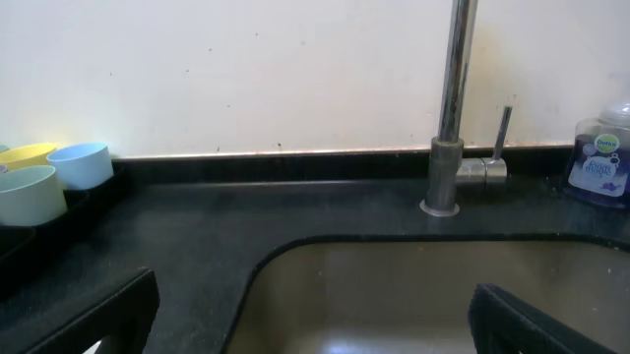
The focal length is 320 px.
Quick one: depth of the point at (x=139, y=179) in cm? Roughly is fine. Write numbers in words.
Fifty-three centimetres.

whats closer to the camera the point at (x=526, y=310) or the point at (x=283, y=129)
The point at (x=526, y=310).

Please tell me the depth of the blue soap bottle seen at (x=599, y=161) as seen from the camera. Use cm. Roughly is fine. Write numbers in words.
Forty-one centimetres.

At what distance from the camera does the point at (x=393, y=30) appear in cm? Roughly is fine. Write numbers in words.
Forty-three centimetres.

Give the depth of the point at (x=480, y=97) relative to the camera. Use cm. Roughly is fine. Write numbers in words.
Forty-six centimetres.

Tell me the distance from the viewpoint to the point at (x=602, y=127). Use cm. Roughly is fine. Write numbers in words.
Forty-one centimetres.

